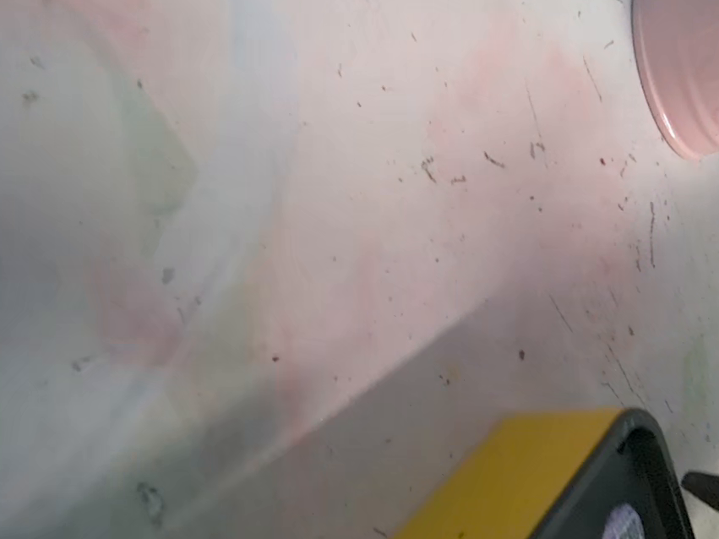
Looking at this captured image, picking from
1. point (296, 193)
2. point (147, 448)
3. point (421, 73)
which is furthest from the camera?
point (421, 73)

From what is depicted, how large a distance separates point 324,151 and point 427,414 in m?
0.068

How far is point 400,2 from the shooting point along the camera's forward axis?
16.5 centimetres

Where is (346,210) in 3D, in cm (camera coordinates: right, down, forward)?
(-0.2, -1.3, 14.3)

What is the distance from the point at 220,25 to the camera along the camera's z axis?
13.3 centimetres

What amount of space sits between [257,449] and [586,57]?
188mm

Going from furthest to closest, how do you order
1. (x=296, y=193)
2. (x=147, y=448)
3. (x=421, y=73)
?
(x=421, y=73) > (x=296, y=193) > (x=147, y=448)

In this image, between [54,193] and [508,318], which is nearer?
[54,193]

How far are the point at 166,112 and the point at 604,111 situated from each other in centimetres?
17.4

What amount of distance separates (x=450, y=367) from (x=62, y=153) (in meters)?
0.099

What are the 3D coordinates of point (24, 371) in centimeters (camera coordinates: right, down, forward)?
(-5.4, 1.6, 10.2)

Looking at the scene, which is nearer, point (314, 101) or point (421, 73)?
point (314, 101)

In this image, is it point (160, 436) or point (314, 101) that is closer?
point (160, 436)

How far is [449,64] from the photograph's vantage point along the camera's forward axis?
0.568 ft

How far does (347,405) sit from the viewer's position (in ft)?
0.440

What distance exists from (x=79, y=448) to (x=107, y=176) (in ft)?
0.150

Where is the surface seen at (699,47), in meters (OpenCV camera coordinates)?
(0.146, -0.089, 0.234)

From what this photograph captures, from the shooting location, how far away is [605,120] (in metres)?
0.224

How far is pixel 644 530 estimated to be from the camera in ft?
0.462

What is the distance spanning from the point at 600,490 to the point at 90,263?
4.78 inches

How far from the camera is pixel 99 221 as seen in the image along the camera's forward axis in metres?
0.112

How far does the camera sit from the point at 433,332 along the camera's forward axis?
0.503 ft

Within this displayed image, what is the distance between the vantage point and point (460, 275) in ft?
0.533
